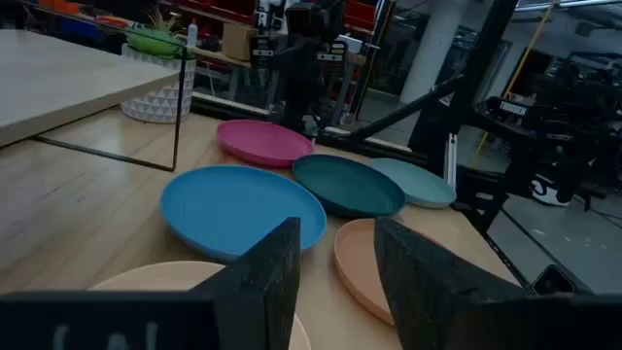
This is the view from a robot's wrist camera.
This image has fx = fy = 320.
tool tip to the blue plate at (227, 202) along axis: 0.280 m
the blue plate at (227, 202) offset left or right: Left: 0.123 m
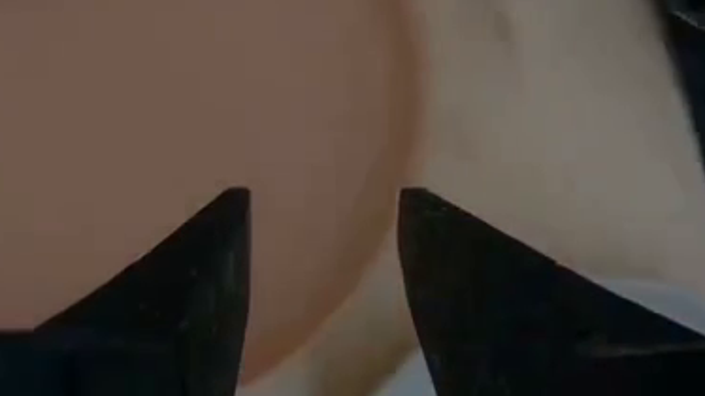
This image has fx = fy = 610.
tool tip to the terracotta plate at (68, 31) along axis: 0.067 m
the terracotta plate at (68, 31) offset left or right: Left: 0.068 m
